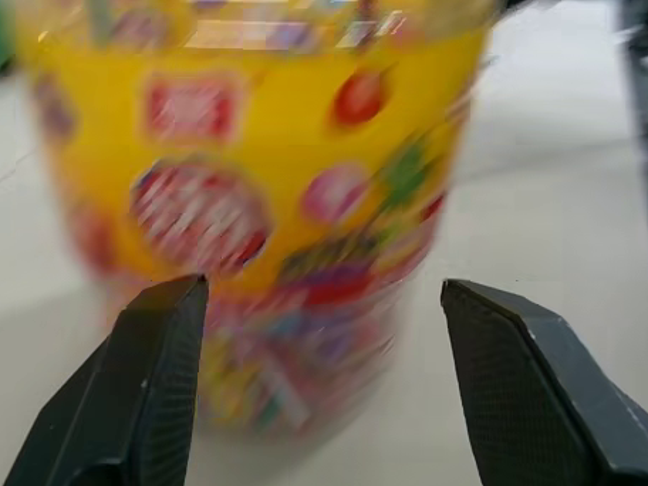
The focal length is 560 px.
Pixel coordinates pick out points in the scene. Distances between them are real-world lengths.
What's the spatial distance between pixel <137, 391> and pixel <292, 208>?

0.064 meters

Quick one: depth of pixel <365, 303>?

0.147 meters

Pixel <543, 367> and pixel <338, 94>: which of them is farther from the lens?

pixel <338, 94>

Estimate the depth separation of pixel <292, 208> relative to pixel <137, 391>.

0.057 meters

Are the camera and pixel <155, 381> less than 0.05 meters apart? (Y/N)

N

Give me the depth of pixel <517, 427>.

0.073 meters

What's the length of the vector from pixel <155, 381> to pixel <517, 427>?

0.046 meters

